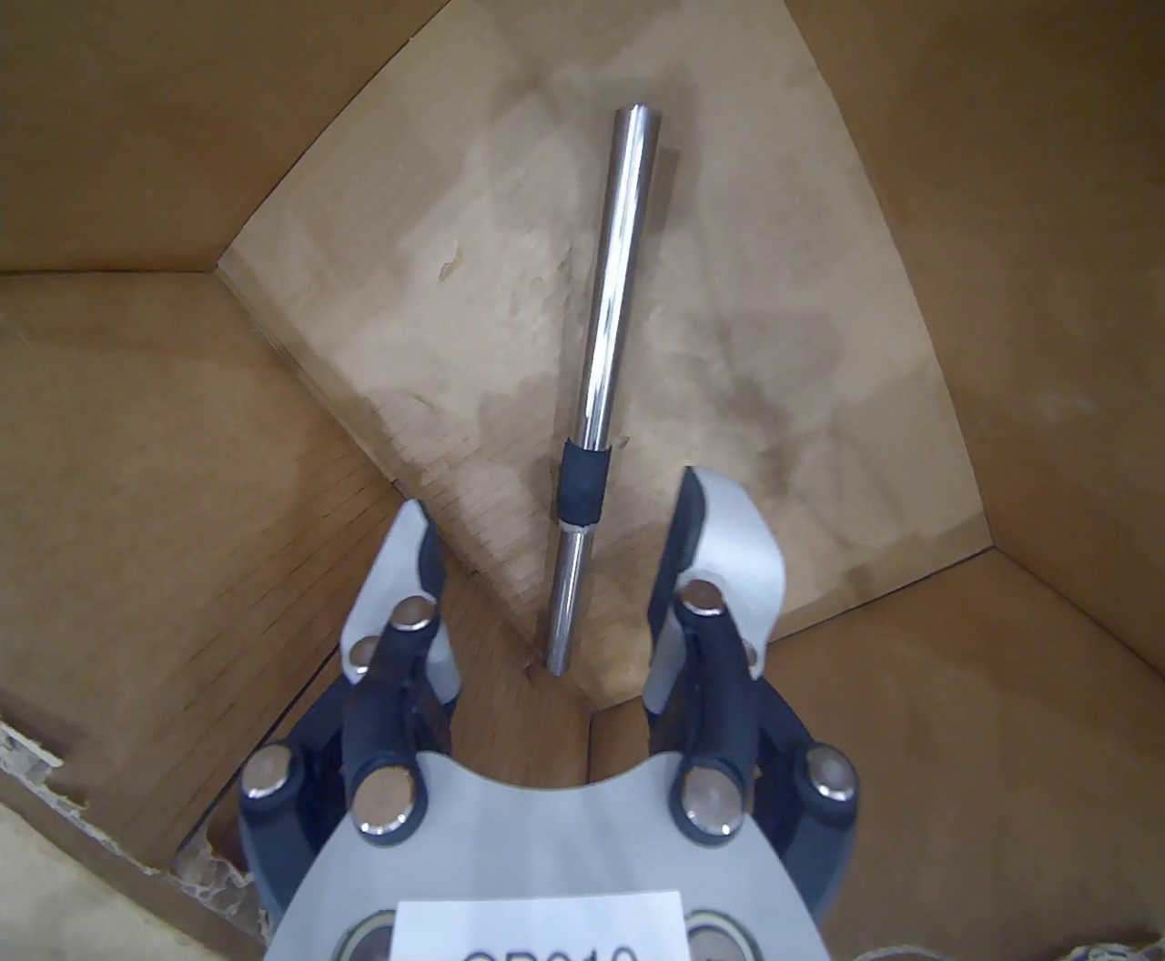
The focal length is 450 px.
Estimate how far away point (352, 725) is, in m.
0.067
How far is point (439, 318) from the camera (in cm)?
17.4
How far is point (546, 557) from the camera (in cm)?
21.6
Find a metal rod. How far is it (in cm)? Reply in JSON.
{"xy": [613, 318], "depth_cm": 14.5}
